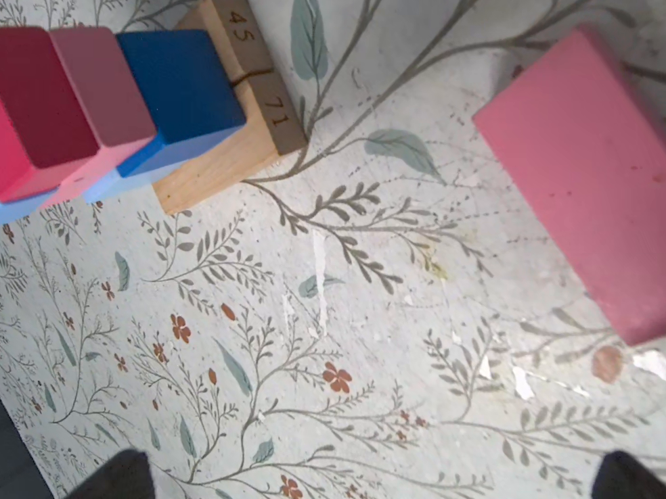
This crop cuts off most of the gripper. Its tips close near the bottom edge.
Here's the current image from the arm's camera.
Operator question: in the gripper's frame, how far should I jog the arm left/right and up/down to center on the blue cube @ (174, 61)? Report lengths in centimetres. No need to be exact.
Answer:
6 centimetres left / 7 centimetres up
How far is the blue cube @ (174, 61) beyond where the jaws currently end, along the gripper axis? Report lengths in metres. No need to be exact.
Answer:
0.07 metres
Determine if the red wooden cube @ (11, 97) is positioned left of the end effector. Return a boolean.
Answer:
true
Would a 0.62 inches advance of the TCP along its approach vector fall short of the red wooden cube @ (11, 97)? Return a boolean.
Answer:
true
